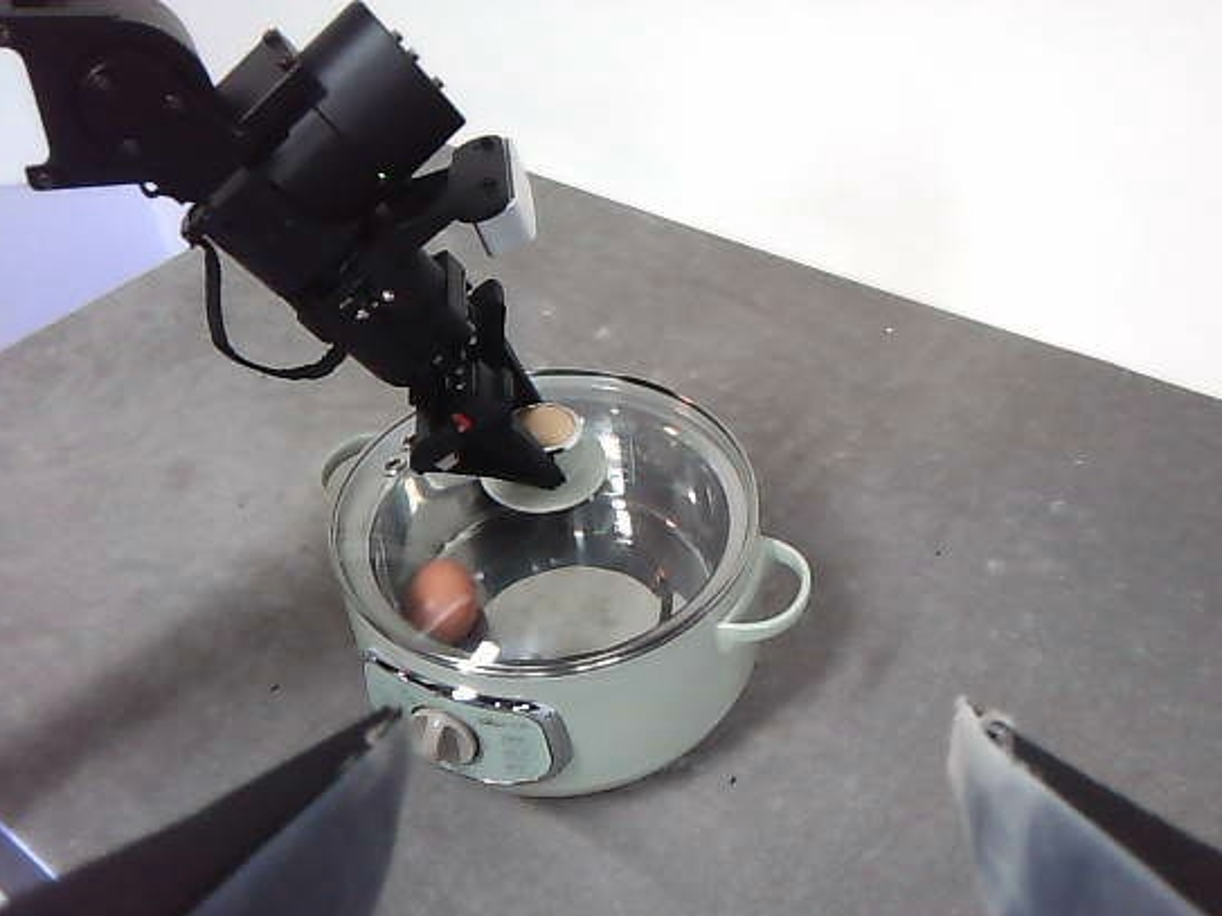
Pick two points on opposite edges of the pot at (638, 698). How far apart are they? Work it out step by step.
Real span ≈ 22.6 cm
Edge pixels: (360, 657), (758, 515)
Span in the image = sqrt((758 - 360)^2 + (657 - 515)^2) = 423 px
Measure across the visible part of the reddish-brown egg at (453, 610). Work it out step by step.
Real span ≈ 4.9 cm
Edge pixels: (416, 573), (475, 632)
Span in the image = sqrt((475 - 416)^2 + (632 - 573)^2) = 83 px
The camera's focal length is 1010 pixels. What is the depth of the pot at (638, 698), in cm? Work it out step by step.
Distance from the camera = focal length * real span / span in the image = 1010 * 22.6 / 423 = 54.0 cm
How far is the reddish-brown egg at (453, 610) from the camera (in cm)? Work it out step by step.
Distance from the camera = focal length * real span / span in the image = 1010 * 4.9 / 83 = 59.6 cm
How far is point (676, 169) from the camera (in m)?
1.007
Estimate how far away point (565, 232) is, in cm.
101.7
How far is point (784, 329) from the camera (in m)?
0.909
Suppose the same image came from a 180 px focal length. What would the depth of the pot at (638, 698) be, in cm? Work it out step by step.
Distance from the camera = focal length * real span / span in the image = 180 * 22.6 / 423 = 9.6 cm
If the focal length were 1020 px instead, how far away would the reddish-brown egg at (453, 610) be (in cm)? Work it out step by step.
Distance from the camera = focal length * real span / span in the image = 1020 * 4.9 / 83 = 60.2 cm
